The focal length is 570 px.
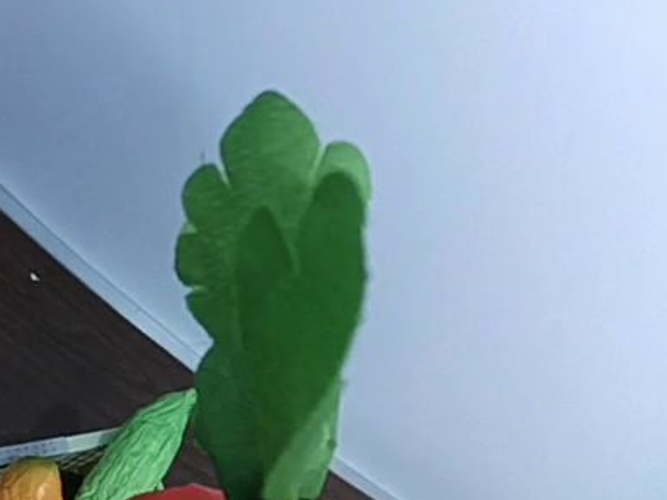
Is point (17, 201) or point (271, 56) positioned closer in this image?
point (271, 56)

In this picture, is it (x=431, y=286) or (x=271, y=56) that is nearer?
(x=271, y=56)

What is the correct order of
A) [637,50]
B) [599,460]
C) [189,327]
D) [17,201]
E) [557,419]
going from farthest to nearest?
[599,460]
[557,419]
[189,327]
[17,201]
[637,50]

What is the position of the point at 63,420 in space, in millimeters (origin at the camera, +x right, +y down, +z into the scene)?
(-217, 142, 418)

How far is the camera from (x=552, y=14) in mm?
368

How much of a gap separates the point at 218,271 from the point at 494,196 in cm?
39.3

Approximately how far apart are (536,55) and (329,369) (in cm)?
37.3

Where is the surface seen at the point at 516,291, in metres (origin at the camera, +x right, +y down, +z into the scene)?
(0.171, 0.039, 0.517)

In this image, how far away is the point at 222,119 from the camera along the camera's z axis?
0.43 metres

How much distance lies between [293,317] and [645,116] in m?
0.42

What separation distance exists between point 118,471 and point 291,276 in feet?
0.98

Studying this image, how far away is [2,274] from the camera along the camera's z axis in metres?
0.43

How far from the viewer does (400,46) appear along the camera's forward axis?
0.39 meters

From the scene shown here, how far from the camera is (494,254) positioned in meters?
0.49

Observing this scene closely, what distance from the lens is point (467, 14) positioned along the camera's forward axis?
0.37 meters

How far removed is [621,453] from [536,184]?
0.44 meters

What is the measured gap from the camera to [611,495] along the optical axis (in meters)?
0.73

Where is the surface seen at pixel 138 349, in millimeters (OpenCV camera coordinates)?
(-185, 97, 520)

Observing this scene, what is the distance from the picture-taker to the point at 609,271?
49.7cm

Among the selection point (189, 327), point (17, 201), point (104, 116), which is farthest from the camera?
point (189, 327)

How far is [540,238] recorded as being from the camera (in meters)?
0.48

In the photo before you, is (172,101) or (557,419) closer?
(172,101)
